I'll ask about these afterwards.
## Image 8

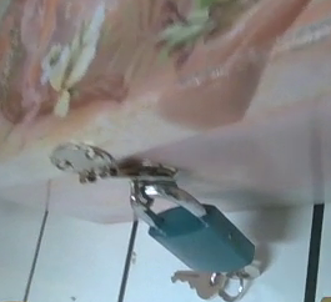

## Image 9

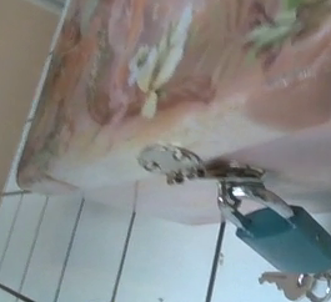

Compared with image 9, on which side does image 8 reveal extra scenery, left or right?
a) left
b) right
b
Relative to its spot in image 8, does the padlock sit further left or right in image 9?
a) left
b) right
b
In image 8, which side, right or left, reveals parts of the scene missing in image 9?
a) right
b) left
a
